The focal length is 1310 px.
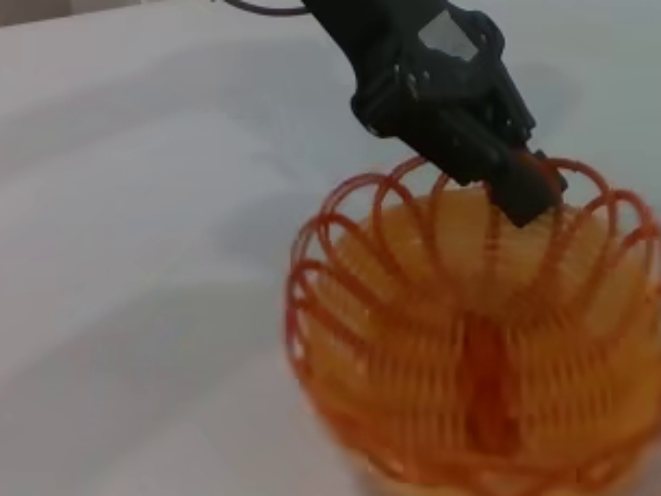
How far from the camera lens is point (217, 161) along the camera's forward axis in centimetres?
60.7

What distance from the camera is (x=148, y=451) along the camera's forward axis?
17.01 inches

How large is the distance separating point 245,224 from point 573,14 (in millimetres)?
266

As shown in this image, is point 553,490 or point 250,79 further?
point 250,79

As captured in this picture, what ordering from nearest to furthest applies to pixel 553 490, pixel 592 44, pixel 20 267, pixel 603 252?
pixel 553 490, pixel 603 252, pixel 20 267, pixel 592 44

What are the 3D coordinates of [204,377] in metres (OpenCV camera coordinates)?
(-0.042, 0.044, 0.462)

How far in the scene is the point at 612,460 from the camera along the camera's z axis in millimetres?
369

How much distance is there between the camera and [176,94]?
0.680 metres

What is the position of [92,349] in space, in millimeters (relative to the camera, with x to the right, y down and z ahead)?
(-84, 36, 487)

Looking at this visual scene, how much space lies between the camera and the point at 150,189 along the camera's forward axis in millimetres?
591

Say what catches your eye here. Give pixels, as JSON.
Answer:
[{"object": "basket", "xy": [486, 367]}]

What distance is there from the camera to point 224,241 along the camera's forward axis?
543 mm

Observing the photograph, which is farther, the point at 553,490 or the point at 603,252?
the point at 603,252

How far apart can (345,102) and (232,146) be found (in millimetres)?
65

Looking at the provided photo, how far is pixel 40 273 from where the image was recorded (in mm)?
538

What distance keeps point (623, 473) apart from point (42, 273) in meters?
0.260

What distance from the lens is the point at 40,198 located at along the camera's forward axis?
594mm
